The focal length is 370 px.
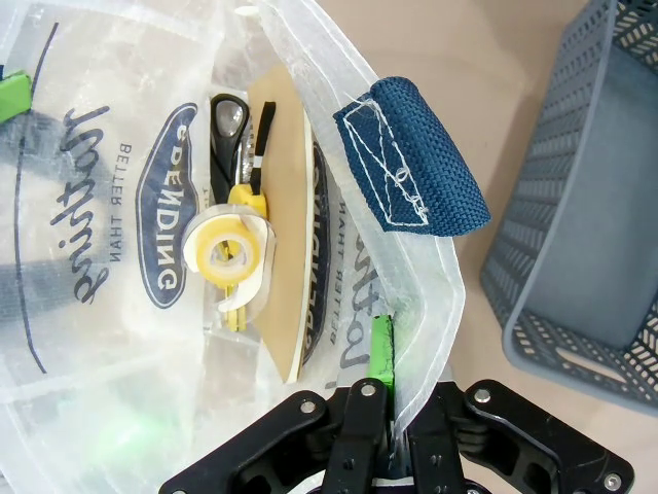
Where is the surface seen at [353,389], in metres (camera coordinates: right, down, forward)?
(0.009, 0.039, 0.106)

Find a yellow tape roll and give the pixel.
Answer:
(231, 247)

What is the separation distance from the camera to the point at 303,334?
0.175 m

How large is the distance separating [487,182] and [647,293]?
20.8 centimetres

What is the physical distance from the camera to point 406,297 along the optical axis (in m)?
0.126

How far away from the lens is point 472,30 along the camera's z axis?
29.1 cm

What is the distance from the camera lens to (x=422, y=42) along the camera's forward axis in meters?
0.301

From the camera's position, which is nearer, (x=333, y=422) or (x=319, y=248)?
(x=333, y=422)

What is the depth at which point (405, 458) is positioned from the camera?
0.288 feet

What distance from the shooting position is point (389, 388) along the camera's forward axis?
108 millimetres

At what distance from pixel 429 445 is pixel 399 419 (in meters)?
0.022

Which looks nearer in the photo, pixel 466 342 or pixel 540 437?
pixel 540 437

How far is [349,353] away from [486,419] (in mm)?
73

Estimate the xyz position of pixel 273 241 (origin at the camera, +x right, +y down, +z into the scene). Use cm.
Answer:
(-2.7, -0.9, 20.3)

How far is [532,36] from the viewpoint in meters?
0.278

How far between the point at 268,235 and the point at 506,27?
12.00 inches

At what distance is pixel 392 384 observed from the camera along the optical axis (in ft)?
0.363
